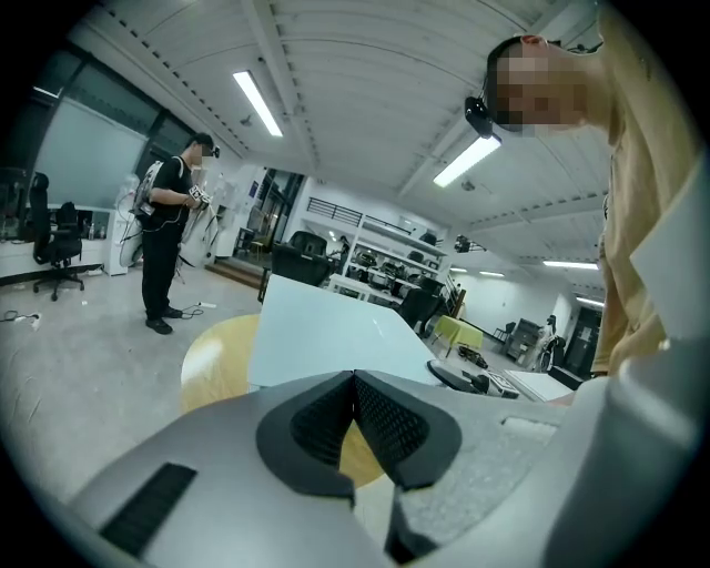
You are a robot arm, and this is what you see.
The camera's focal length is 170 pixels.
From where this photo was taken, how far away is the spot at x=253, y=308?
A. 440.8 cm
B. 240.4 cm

B

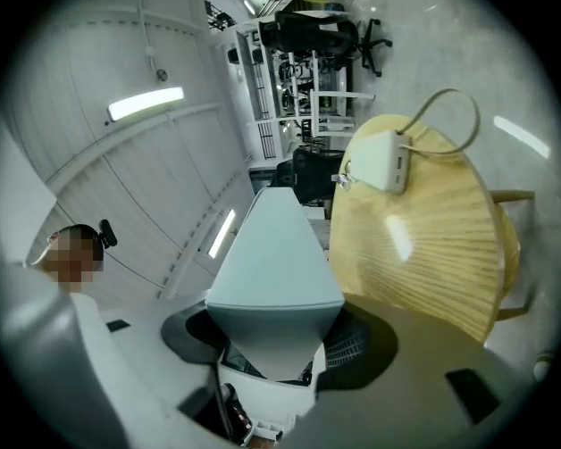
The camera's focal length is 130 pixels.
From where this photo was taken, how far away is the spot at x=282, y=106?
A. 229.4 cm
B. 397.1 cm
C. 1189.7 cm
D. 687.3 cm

A

